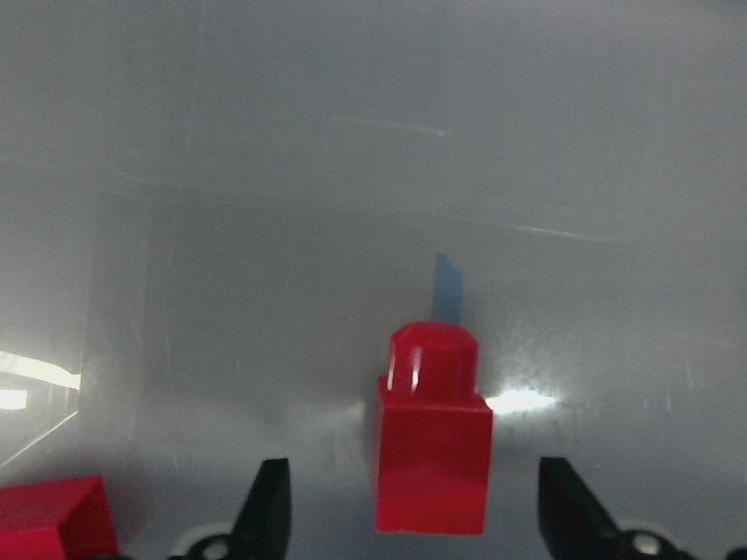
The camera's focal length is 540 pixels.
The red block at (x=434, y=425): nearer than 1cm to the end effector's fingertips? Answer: No.
